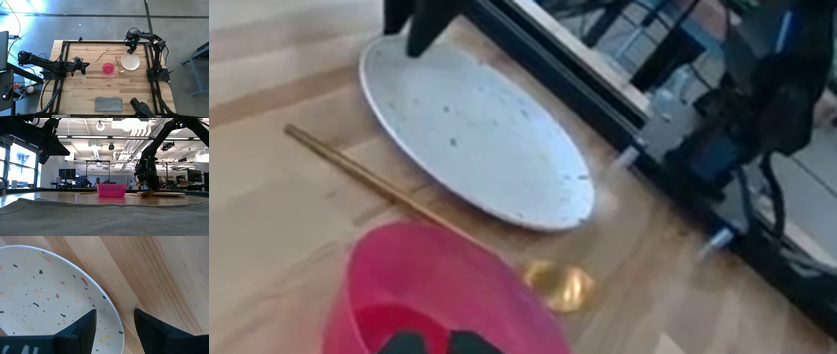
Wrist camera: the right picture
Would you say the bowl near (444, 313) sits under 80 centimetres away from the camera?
Yep.
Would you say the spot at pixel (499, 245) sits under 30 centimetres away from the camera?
Nope.
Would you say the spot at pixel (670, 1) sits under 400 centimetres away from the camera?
Yep.
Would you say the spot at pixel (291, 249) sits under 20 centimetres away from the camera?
Nope.
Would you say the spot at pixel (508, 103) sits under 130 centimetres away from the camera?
Yep.
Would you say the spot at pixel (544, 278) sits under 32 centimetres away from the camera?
Nope.
